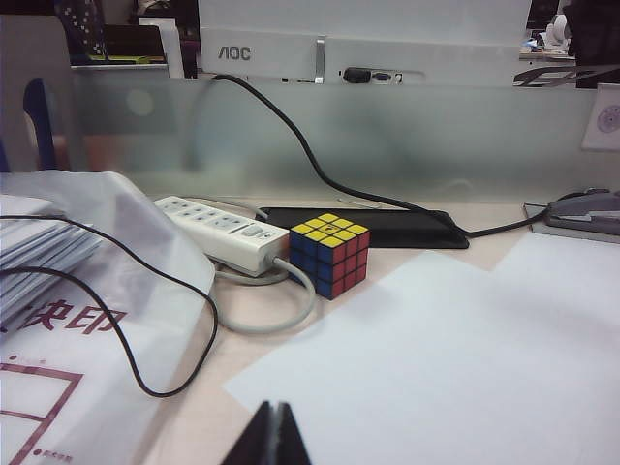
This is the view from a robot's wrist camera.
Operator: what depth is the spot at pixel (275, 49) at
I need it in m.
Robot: Looks like 0.752 meters.
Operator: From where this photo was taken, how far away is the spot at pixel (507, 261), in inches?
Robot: Close to 19.5 inches.
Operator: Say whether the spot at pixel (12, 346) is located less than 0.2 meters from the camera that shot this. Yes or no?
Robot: no
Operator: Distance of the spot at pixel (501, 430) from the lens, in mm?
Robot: Around 291 millimeters.
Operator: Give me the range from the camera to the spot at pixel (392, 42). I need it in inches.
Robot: 27.5 inches, roughly.
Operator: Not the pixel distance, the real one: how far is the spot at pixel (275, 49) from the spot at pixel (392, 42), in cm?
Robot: Just about 19.8 centimeters.
